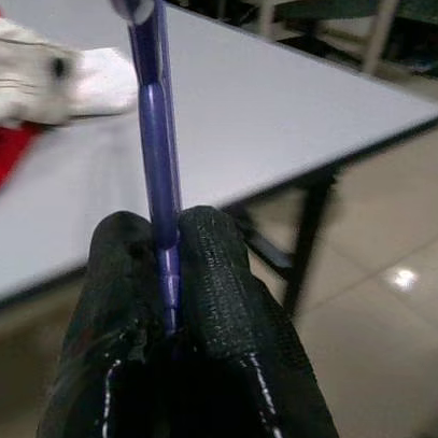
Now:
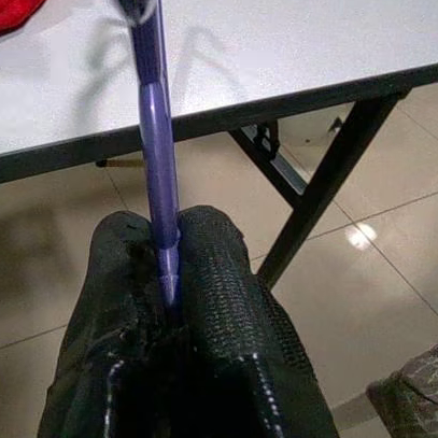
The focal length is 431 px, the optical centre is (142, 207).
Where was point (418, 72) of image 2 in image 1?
[324, 165]
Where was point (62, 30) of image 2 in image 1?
[34, 184]
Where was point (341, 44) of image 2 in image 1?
[259, 153]
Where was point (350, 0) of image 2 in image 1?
[268, 110]
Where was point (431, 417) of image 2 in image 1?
out of view
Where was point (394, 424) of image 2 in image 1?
out of view
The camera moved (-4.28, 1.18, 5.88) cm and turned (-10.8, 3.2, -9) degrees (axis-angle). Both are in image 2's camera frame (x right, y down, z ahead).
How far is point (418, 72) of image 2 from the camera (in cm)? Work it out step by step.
Same point in image 1: (324, 165)
Lens distortion: small
Corrected for the turn = (324, 165) rotated by (10.8, -3.2, 9) degrees = (312, 111)
Parallax in x = 312 - 418 = -106 px
Pixels from centre = 312 - 142 = 170 px
Depth = (focal length * move right - pixels from centre * move ahead) / parallax = (431 * (-4.28) - 170 * 5.88) / (-106) = (-1844.68 - 999.6) / (-106) = -2844.28 / (-106) = 26.8 cm
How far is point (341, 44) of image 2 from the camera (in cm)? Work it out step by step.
Same point in image 1: (259, 153)
Lens distortion: small
Corrected for the turn = (259, 153) rotated by (10.8, -3.2, 9) degrees = (251, 87)
Parallax in x = 251 - 341 = -90 px
Pixels from centre = 251 - 142 = 109 px
Depth = (focal length * move right - pixels from centre * move ahead) / parallax = (431 * (-4.28) - 109 * 5.88) / (-90) = (-1844.68 - 640.92) / (-90) = -2485.6 / (-90) = 27.6 cm
